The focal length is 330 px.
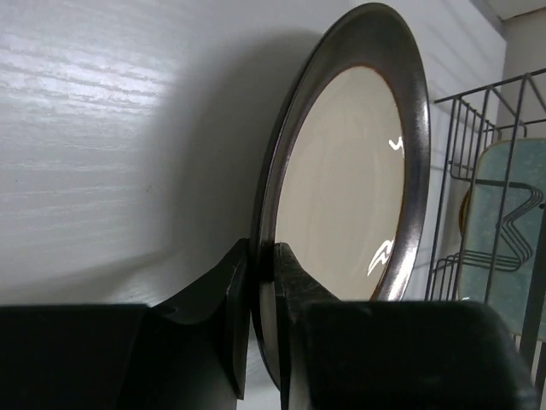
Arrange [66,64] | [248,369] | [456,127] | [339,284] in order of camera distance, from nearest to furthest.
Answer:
[66,64]
[248,369]
[339,284]
[456,127]

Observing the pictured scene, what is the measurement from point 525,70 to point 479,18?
0.200m

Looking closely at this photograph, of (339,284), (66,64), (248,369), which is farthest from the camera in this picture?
(339,284)

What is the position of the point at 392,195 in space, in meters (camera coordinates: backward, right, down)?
(-0.263, 0.093, -0.012)

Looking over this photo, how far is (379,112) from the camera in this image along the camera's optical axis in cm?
22.5

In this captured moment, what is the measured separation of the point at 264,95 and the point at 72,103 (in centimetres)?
8.8

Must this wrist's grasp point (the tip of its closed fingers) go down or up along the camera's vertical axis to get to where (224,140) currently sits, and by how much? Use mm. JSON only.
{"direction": "up", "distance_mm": 48}

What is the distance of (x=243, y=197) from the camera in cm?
16.7

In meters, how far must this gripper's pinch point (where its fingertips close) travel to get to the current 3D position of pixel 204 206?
0.032

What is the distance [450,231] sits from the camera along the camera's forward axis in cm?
41.4

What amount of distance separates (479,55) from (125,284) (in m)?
0.479

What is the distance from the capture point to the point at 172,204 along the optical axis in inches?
5.50

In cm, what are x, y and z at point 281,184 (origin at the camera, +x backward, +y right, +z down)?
(-13.4, 0.2, -1.0)

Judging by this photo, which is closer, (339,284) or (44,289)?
(44,289)

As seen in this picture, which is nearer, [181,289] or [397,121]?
[181,289]

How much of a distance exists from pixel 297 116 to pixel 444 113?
279mm

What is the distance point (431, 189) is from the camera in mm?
350

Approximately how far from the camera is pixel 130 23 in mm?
118

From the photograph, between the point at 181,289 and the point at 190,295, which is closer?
the point at 190,295

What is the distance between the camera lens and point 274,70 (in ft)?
0.558

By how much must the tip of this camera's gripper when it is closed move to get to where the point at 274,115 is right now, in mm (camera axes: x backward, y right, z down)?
(-25, 5, -65)

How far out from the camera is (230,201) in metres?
0.162

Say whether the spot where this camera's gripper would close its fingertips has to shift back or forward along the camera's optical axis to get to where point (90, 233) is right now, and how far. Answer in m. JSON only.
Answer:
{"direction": "back", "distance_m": 0.031}

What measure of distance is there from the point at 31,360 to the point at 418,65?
0.254 meters

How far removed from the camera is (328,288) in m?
0.220

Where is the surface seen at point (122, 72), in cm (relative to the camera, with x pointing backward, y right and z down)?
(-11.9, -5.5, -4.9)

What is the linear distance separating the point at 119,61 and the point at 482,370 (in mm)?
133
